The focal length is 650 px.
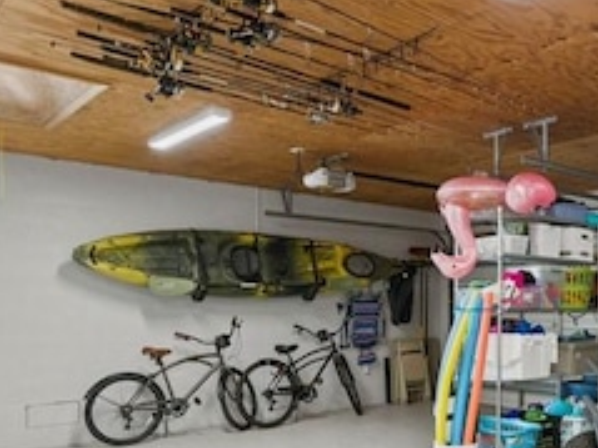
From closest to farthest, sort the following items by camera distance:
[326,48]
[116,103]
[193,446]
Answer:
[326,48] < [116,103] < [193,446]

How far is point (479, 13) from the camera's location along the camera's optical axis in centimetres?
306

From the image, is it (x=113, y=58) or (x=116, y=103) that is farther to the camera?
(x=116, y=103)

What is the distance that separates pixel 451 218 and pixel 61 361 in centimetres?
424

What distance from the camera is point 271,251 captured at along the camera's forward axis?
800 centimetres

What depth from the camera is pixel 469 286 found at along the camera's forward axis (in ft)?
15.8

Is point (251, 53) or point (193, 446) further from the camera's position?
point (193, 446)

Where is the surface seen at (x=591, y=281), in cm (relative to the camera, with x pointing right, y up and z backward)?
(237, -45, -489)

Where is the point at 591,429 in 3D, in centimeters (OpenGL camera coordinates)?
(154, -108, -311)

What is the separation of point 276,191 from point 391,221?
1.68 m

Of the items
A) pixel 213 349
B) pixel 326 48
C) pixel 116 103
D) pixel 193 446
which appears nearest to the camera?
pixel 326 48

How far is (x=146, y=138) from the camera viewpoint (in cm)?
606

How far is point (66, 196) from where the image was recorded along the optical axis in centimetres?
715

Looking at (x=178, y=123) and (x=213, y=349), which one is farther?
(x=213, y=349)

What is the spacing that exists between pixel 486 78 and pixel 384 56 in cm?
67

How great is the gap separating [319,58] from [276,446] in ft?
12.7

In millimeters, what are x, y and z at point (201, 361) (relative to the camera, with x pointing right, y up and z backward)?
(-960, -1525, -7536)

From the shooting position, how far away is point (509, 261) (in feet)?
15.0

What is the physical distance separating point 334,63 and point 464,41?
841mm

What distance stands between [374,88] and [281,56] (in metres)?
0.70

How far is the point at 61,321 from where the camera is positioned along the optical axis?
6966 mm

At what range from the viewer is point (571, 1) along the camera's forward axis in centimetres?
281

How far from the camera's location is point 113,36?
3.80 m
